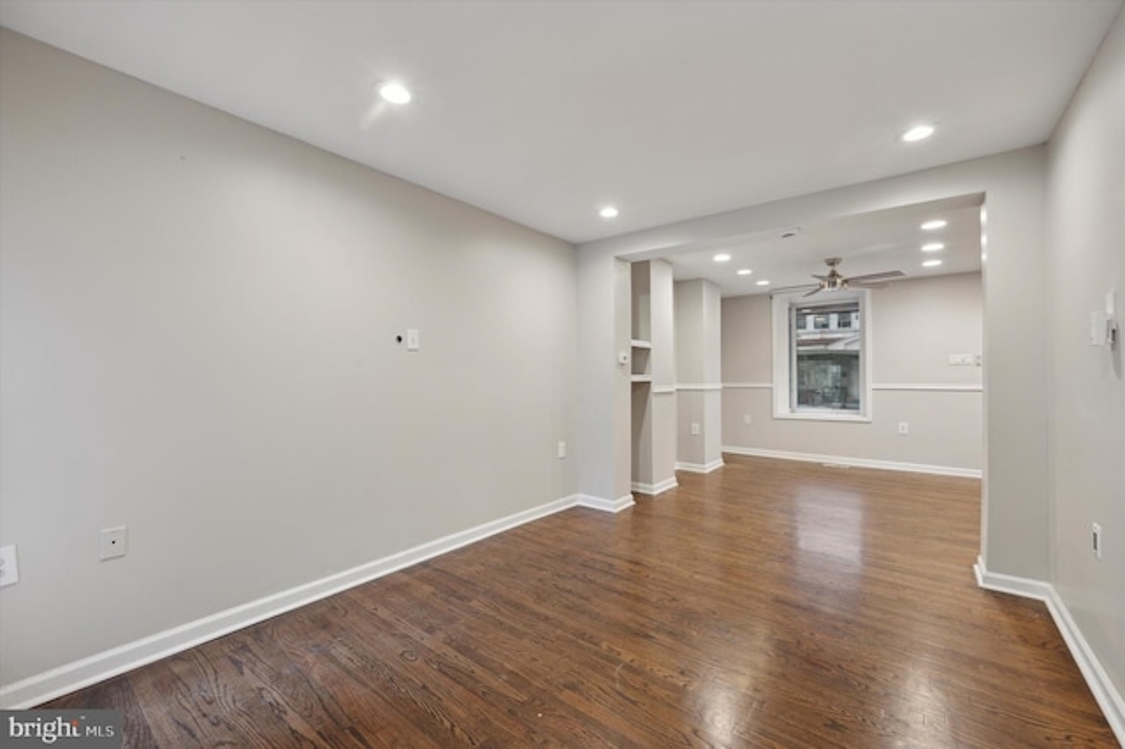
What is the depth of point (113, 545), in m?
1.859
